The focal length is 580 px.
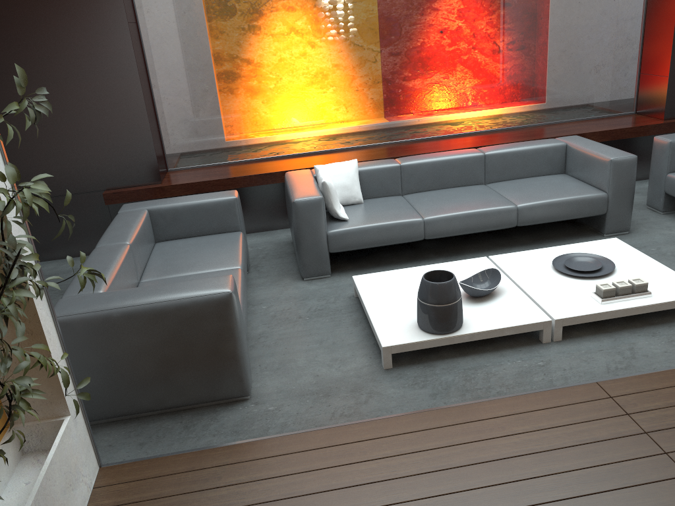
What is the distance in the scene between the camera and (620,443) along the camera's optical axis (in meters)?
2.60

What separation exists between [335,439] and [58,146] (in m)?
3.84

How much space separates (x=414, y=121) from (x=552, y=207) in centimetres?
193

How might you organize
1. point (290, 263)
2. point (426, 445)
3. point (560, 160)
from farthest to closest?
point (560, 160), point (290, 263), point (426, 445)

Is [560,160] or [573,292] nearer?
[573,292]

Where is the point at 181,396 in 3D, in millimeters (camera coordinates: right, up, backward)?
(-820, -758, -3076)

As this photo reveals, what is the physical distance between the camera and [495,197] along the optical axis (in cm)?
478

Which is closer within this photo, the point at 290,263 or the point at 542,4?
the point at 290,263

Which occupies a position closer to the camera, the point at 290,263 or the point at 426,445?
the point at 426,445

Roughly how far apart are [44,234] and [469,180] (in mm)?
3908

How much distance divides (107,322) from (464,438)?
1.80m

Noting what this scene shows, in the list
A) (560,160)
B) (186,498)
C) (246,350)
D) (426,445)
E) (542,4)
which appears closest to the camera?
(186,498)

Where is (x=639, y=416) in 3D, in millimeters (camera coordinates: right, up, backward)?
(1421, -767, -2749)

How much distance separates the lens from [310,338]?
12.2ft

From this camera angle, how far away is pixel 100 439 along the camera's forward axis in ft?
9.75

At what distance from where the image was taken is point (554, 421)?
2764 millimetres

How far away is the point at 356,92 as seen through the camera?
229 inches

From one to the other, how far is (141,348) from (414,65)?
409 centimetres

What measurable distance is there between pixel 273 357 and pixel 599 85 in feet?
15.5

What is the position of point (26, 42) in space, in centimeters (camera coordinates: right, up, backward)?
(-256, 173, -480)

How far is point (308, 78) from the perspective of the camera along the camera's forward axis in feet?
18.7

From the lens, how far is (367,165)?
5.03m

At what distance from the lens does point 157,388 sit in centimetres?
303
